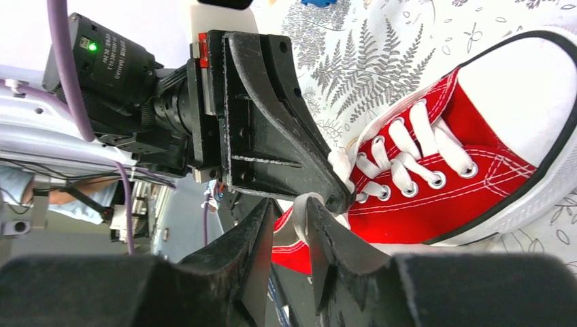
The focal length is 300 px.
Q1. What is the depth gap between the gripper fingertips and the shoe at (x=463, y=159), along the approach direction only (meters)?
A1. 0.016

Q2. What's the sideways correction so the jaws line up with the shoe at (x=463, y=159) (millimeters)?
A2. 88 right

